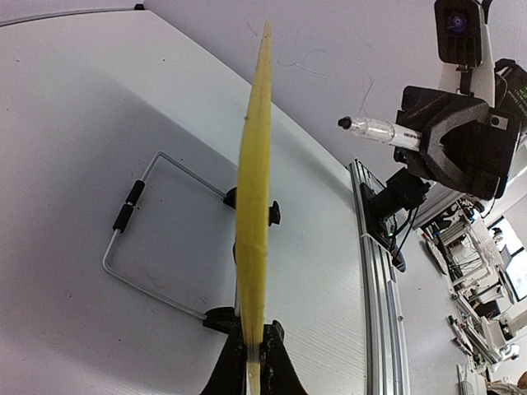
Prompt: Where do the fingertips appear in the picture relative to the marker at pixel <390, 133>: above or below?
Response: Below

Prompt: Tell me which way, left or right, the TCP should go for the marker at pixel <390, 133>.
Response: Right

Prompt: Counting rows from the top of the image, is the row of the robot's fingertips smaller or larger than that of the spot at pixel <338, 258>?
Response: Larger

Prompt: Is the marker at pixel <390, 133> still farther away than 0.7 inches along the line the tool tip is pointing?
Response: Yep

